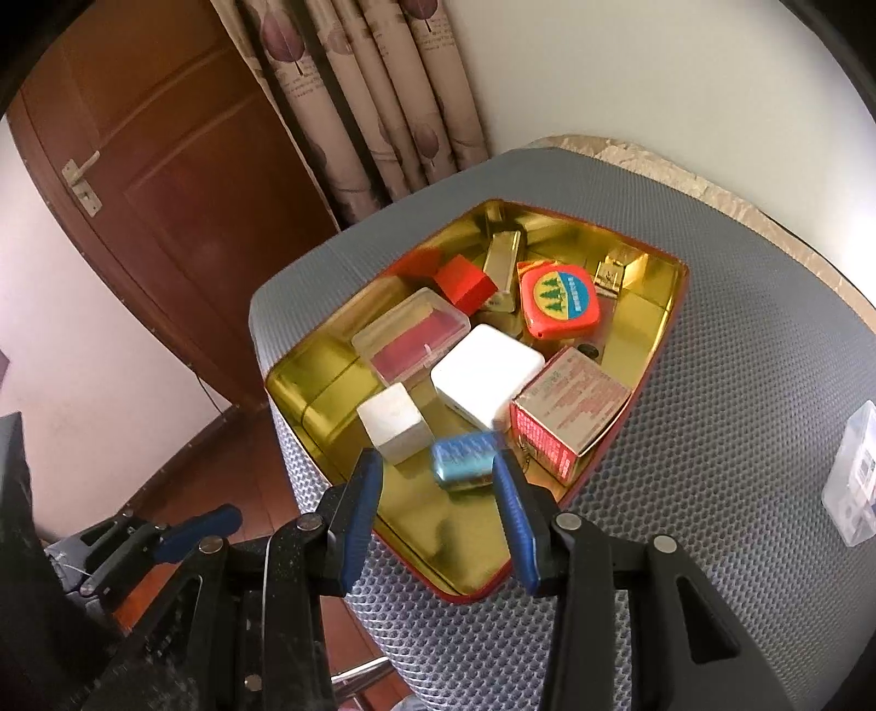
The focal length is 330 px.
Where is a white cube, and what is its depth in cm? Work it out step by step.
Location: (395, 427)
Edge pixels: (376, 394), (412, 455)
Span in the image = sqrt((412 - 376)**2 + (455 - 394)**2) = 71 px
Real span ~ 4.0 cm
Distance = focal length * real span / span in the image = 330 * 4.0 / 71 = 18.6 cm
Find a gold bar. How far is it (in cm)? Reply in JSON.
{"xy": [504, 257], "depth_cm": 25.3}
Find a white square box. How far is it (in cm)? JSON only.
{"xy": [488, 372], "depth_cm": 18.0}
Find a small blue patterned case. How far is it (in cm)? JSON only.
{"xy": [466, 460], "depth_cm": 15.4}
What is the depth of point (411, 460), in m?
0.186
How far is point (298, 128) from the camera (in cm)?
47.4
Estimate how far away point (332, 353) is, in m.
0.213
